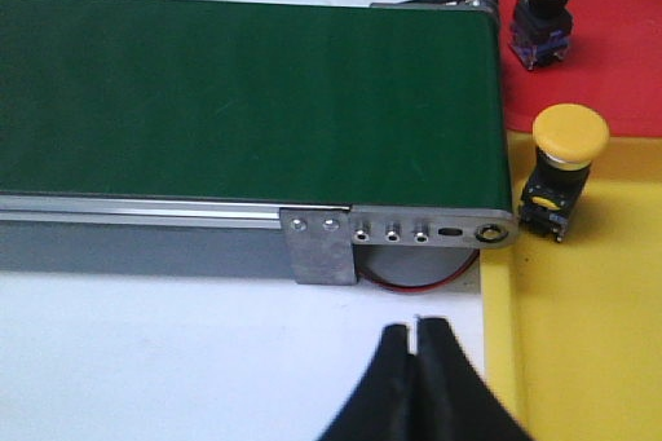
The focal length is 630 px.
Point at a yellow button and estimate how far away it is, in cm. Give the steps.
Position in the image: (570, 131)
Edge pixels: (535, 117), (604, 147)
Size in the image = √((604 - 535)² + (147 - 117)²) = 75 px
Actual size ≈ 3.7 cm
Distance = focal length × actual size / size in the image = 630 × 3.7 / 75 = 31.1 cm
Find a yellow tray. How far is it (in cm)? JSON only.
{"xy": [656, 342], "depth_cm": 33.4}
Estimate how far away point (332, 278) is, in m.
0.345
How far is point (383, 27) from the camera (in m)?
0.375
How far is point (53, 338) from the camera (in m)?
0.332
